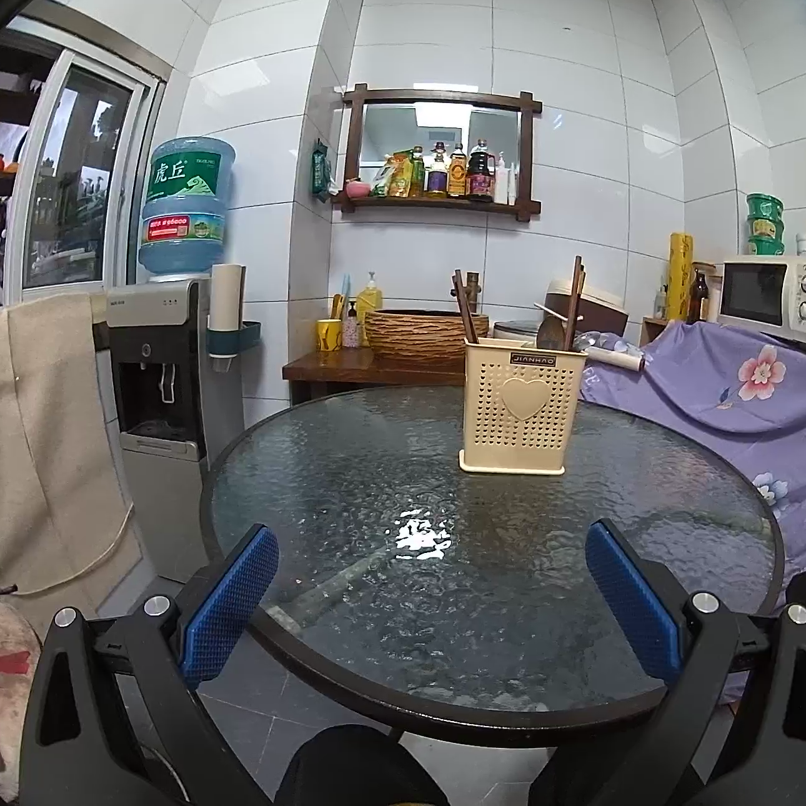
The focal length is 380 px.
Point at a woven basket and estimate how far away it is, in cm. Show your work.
Position in the image: (397, 333)
Edge pixels: (414, 310), (414, 359)
Size in pixels = 359 − 310 = 49 px
Physical size ≈ 13.7 cm
Distance from the camera = focal length × physical size / size in pixels = 380 × 13.7 / 49 = 106.2 cm
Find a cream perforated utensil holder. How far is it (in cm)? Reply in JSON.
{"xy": [522, 395], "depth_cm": 43.0}
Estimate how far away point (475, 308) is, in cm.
134.0
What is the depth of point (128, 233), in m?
0.791
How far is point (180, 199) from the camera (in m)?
0.706
